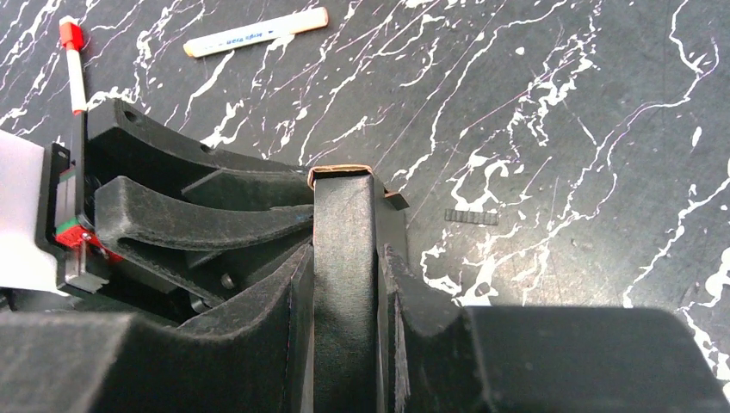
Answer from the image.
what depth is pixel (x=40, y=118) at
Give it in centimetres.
35.3 cm
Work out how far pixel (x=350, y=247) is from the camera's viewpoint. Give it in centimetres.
14.5 cm
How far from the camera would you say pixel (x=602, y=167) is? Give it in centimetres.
19.8 cm
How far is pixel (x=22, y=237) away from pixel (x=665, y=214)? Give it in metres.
0.267 m
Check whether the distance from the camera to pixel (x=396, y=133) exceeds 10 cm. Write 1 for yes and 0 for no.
1
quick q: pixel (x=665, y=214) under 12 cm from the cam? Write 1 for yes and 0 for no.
0
